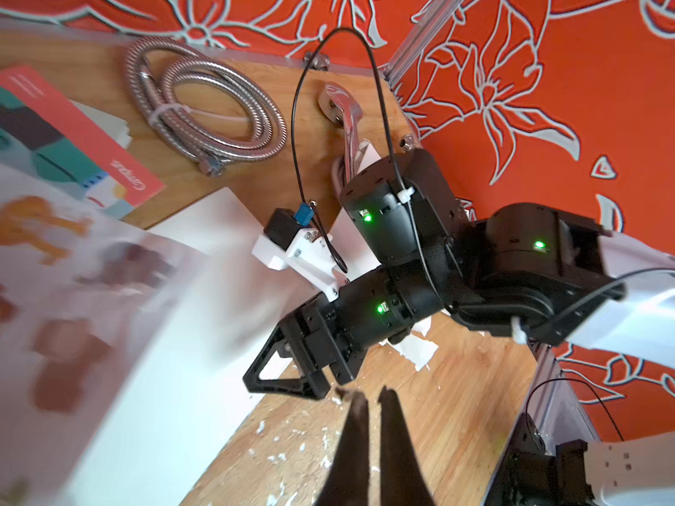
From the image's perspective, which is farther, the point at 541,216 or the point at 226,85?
the point at 226,85

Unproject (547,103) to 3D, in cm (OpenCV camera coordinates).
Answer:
(41.0, -27.4, 51.0)

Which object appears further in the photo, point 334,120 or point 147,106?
point 334,120

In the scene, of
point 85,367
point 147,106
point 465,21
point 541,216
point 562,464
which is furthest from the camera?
point 465,21

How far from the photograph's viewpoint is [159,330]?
0.926 ft

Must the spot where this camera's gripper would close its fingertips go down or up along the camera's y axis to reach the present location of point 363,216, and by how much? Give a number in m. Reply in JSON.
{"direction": "up", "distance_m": 0.071}

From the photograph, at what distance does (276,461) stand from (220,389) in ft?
0.284

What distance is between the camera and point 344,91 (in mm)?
518

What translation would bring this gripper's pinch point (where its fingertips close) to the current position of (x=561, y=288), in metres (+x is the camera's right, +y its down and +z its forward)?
(0.113, -0.030, 0.048)

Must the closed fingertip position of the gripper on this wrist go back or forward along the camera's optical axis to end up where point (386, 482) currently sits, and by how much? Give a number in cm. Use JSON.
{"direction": "back", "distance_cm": 3.3}

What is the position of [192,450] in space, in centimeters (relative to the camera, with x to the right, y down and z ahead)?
(-12.4, 16.1, 26.4)

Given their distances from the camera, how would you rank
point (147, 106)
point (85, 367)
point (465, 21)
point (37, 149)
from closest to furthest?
1. point (85, 367)
2. point (37, 149)
3. point (147, 106)
4. point (465, 21)

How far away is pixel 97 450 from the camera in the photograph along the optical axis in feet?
0.778

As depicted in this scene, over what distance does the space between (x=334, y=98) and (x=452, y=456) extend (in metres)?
0.559

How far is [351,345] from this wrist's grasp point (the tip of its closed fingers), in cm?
14.0

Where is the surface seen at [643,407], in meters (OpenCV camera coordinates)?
(0.648, 0.306, 0.549)

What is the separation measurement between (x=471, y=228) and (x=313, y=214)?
14.5cm

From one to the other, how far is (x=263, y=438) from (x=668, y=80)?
2.394ft

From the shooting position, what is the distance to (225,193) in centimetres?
36.3

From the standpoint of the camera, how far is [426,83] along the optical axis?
0.674 meters

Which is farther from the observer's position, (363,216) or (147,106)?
(147,106)

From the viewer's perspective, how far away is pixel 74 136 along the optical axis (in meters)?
0.297

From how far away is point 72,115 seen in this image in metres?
0.303

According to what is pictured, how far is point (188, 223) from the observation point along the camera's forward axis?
1.077 ft

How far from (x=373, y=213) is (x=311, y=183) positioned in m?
0.274

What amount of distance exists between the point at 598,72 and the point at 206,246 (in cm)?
67.0

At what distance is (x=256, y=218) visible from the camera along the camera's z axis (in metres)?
0.372
